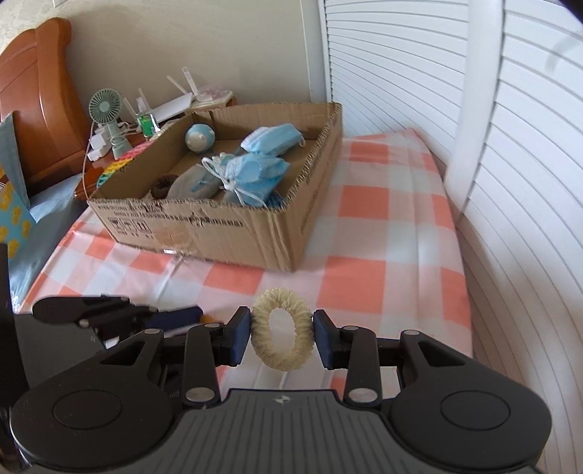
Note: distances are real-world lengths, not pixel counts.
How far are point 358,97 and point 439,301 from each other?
62.5 cm

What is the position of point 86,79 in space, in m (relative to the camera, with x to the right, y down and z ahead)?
(-0.742, -0.598, 0.682)

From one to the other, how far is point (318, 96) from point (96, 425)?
1070 millimetres

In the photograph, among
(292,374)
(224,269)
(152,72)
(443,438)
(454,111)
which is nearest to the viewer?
(443,438)

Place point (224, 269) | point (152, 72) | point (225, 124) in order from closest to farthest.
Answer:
1. point (224, 269)
2. point (225, 124)
3. point (152, 72)

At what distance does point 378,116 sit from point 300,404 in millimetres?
638

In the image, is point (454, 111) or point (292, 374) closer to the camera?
point (292, 374)

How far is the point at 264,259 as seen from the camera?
243 millimetres

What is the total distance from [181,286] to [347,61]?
721mm

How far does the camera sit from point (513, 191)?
8.05 inches

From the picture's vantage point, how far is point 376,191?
318 mm

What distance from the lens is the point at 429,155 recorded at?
374mm

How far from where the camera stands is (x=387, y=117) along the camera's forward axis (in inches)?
20.93

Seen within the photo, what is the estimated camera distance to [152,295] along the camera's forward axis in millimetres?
256

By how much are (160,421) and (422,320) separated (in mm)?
209

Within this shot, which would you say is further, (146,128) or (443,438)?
(146,128)

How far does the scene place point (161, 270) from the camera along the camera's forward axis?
27.7 cm

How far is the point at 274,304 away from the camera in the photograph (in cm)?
13.7

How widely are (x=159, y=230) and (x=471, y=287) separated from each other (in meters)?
0.379

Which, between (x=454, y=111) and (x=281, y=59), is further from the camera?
(x=281, y=59)

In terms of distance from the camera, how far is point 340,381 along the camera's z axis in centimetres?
17.6

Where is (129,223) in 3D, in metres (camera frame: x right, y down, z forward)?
(-0.177, -0.017, 0.266)

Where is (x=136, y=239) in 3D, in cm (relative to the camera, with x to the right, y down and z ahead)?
(-18.1, 0.1, 28.8)
